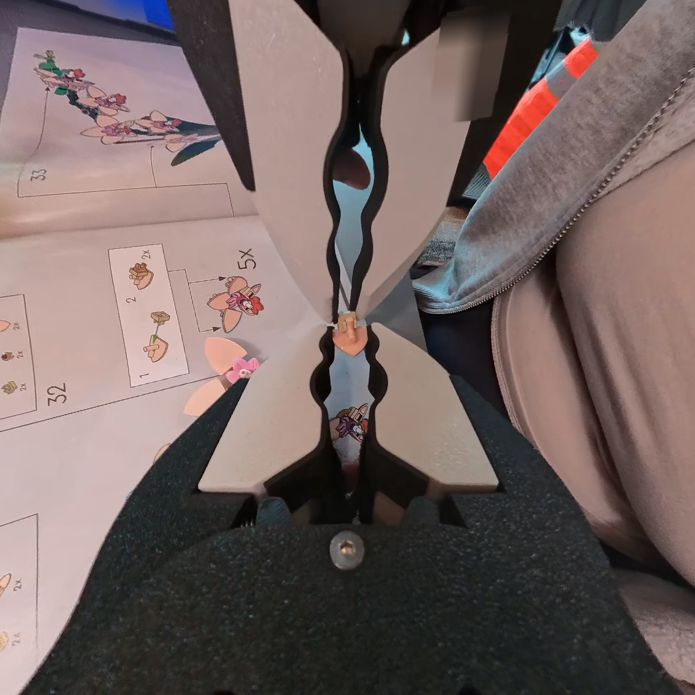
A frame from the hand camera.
**How far away from the viewer does the orange cone at 533,109 sit? Reply in plain English.**
The range from the camera to the orange cone at 533,109 is 104.8 cm.

**Tell me how much more distant point 67,47 is than the partly built flower at 229,366. Reply in plain English.**
The depth of point 67,47 minus the depth of the partly built flower at 229,366 comes out to 7.2 cm.

**Which sits in front relative to the camera, point 395,100 or the open instruction booklet at 94,338? Reply in plain English.**
Of the two, point 395,100 and the open instruction booklet at 94,338, the one nearest the camera is point 395,100.

